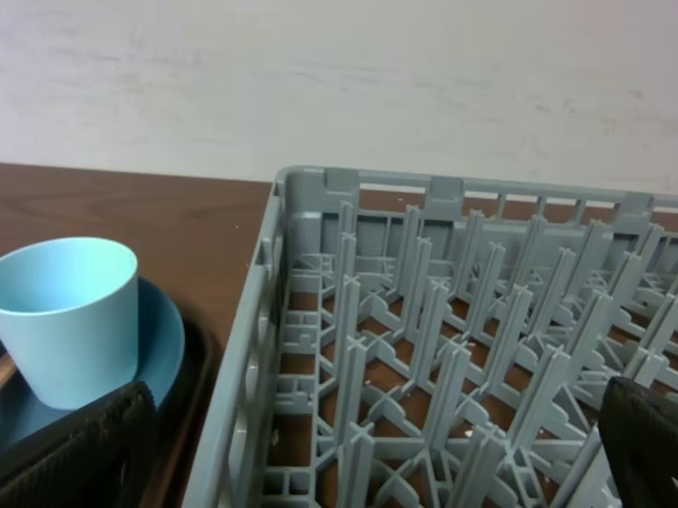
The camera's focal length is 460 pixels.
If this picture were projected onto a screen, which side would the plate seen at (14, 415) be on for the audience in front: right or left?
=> left
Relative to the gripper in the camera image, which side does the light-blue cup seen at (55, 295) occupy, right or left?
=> left
